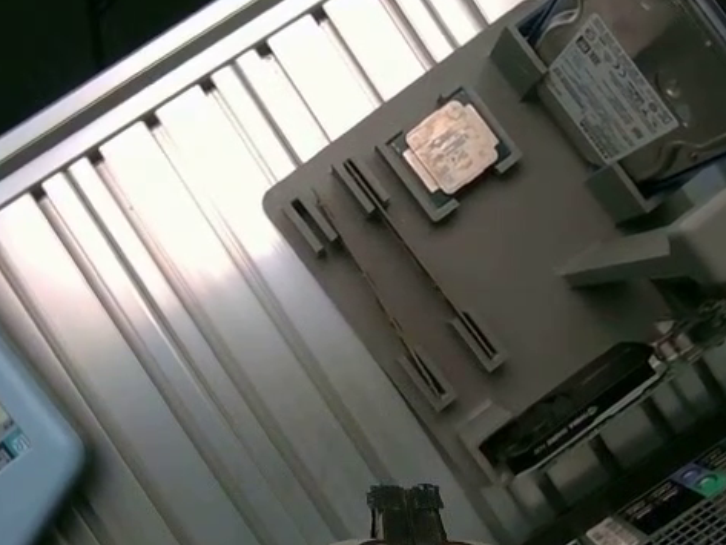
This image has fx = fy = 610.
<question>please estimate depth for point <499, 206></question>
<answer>35.8 centimetres</answer>
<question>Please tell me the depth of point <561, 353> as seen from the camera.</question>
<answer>35.3 centimetres</answer>
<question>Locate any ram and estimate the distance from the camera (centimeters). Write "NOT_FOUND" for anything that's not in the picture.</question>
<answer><395, 292>, 35.3 centimetres</answer>
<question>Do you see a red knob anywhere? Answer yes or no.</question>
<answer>No</answer>
